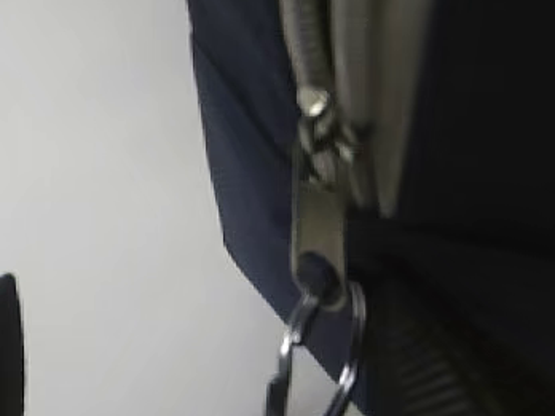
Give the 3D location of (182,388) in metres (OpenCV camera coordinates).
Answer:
(-0.025, 0.046, 0.203)

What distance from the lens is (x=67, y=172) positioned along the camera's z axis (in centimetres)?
26.5

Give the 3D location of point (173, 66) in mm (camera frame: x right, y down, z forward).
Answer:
(-40, -55, 297)

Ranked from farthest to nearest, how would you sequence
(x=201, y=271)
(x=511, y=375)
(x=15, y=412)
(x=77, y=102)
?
(x=77, y=102) → (x=201, y=271) → (x=15, y=412) → (x=511, y=375)

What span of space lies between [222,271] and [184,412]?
44 millimetres

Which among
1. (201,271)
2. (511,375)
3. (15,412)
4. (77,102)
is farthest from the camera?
(77,102)

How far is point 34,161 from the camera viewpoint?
272 millimetres

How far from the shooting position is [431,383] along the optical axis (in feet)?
0.32

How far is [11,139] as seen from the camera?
28.2 centimetres

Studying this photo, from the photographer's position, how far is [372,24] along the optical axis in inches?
3.28

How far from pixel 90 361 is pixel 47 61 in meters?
0.15

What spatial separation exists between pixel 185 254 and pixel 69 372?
48 mm

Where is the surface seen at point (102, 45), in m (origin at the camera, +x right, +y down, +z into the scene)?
(-0.072, -0.067, 0.314)

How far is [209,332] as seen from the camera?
21.3 centimetres

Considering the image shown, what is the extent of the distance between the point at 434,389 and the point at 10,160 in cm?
21.5

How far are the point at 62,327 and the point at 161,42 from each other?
135 millimetres

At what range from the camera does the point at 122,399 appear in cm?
20.3

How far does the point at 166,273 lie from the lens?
0.751 ft

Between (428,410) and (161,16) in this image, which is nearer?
(428,410)

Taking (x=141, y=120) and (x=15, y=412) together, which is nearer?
(x=15, y=412)

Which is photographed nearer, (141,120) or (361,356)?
(361,356)

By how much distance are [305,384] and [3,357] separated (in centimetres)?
10.6

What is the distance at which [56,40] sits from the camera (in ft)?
1.05
